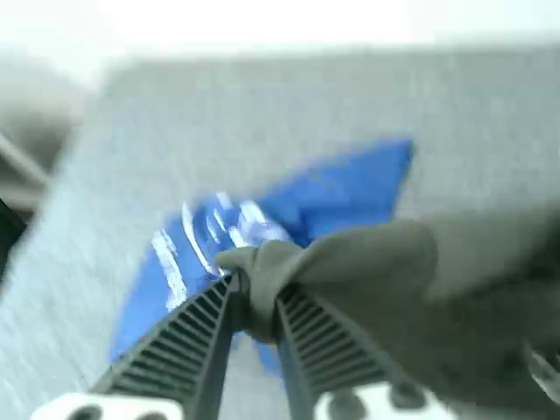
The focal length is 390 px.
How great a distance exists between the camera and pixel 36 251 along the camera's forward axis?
1.475ft

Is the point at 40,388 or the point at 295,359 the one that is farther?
the point at 40,388

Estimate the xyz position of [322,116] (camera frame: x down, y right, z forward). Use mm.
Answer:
(-101, 47, 424)

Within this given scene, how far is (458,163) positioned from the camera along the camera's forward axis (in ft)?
1.198

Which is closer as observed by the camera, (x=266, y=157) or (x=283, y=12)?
(x=266, y=157)

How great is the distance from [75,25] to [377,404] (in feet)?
2.148

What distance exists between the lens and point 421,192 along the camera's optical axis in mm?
363

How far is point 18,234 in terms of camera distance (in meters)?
0.559

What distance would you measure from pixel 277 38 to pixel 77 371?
43.0cm

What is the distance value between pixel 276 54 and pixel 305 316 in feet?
1.416

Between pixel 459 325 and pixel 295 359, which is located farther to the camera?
pixel 459 325

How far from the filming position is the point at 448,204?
0.352 meters

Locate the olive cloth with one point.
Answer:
(351, 271)

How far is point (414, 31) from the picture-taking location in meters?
0.440

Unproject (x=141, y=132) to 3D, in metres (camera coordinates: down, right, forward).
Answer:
(-0.096, -0.168, 0.484)

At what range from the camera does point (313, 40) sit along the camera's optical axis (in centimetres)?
47.7

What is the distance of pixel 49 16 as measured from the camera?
0.560 m

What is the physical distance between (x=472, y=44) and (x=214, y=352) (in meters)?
0.439
